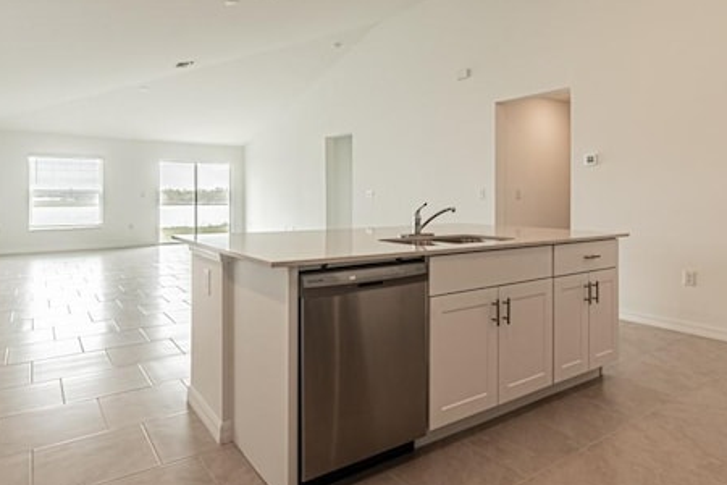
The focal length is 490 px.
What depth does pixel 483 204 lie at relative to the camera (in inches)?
214

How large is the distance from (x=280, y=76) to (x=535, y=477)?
7.31 m

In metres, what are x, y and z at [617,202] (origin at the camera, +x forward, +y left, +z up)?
(4.39, -2.28, 0.37)

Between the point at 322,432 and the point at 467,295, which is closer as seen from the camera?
the point at 322,432

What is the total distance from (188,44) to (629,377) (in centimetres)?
519

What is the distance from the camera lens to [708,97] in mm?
3718

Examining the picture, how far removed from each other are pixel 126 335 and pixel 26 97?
4.90m

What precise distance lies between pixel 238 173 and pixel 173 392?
9.70 metres

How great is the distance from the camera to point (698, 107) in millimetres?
3778

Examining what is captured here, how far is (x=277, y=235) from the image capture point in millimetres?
2613

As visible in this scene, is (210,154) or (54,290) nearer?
(54,290)

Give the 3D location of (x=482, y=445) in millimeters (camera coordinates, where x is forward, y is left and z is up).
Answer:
(2249, -525, -892)

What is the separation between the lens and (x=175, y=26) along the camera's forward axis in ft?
14.8

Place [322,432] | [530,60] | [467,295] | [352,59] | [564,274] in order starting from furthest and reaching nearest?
[352,59] → [530,60] → [564,274] → [467,295] → [322,432]

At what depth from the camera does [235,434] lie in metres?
2.22

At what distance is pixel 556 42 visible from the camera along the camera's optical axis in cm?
464

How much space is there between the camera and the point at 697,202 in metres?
3.89

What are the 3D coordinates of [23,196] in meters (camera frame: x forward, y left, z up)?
(9.32, 6.59, 0.91)

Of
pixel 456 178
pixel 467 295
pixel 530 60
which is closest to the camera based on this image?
pixel 467 295

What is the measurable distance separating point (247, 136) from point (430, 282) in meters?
9.94

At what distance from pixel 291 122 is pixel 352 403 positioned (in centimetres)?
824

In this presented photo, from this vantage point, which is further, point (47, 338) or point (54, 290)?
point (54, 290)

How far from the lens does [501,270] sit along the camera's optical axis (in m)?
2.35
